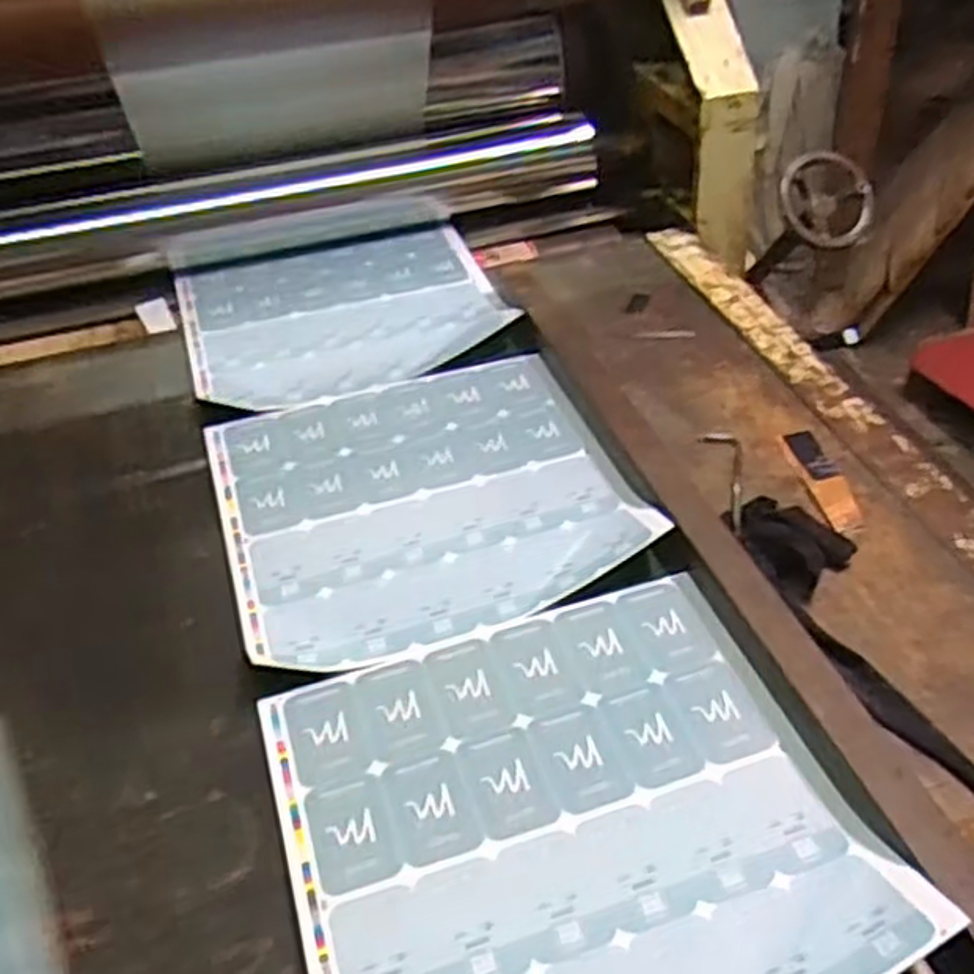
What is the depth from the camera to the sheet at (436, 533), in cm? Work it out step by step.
Edge pixels: (238, 619), (668, 518)
True size across the view ~ 41.1 cm
Size in pixels = sqrt((668 - 238)**2 + (619 - 518)**2) = 442 px
Focal length ~ 1020 px
Depth = focal length * true size / size in pixels = 1020 * 41.1 / 442 = 94.8 cm
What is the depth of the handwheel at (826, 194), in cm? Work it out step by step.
Edge pixels: (824, 150), (824, 251)
True size across the view ~ 12.7 cm
Size in pixels = 251 - 150 = 101 px
Depth = focal length * true size / size in pixels = 1020 * 12.7 / 101 = 128.3 cm
